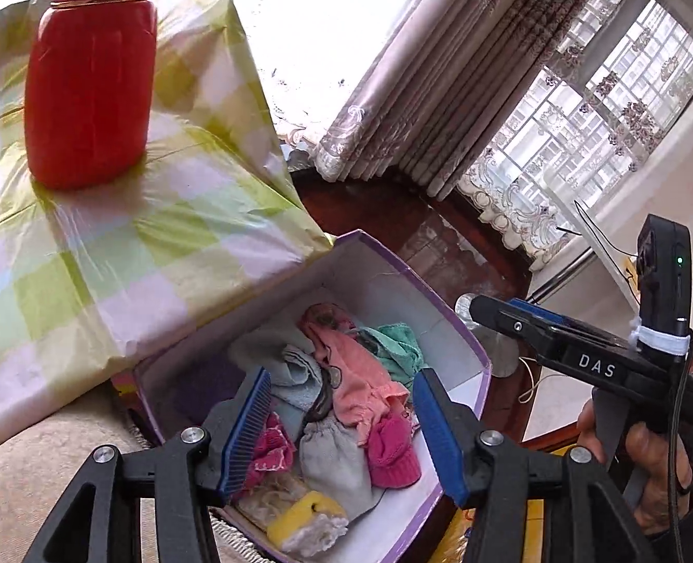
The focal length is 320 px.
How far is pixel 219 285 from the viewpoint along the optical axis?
0.22 m

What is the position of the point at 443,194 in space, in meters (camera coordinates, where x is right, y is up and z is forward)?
(0.572, 0.514, 1.786)

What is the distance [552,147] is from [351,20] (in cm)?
140.2

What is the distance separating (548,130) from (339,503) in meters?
2.07

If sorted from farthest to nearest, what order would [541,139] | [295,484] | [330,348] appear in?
[541,139] → [330,348] → [295,484]

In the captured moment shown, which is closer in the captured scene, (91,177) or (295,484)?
(91,177)

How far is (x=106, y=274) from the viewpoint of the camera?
18.1cm

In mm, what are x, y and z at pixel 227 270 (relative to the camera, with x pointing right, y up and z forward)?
(-91, 9, 234)

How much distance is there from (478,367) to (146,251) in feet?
1.24

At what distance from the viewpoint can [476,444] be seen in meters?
0.07

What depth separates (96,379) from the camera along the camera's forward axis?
0.477 ft

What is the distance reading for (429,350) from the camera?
412 mm

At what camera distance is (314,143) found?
4.323 ft

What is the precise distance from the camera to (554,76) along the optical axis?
1.20 metres

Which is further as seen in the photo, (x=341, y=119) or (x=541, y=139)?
(x=541, y=139)

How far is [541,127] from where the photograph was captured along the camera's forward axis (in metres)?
1.51

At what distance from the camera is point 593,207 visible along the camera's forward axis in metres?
1.36

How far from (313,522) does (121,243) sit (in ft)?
0.89

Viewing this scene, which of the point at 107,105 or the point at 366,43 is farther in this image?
the point at 366,43

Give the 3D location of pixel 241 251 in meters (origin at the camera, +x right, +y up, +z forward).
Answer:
(-0.085, 0.024, 0.250)

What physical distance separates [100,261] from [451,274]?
1619 millimetres

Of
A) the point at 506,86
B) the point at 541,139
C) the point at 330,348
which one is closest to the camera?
the point at 330,348

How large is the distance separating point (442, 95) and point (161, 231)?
59.88 inches
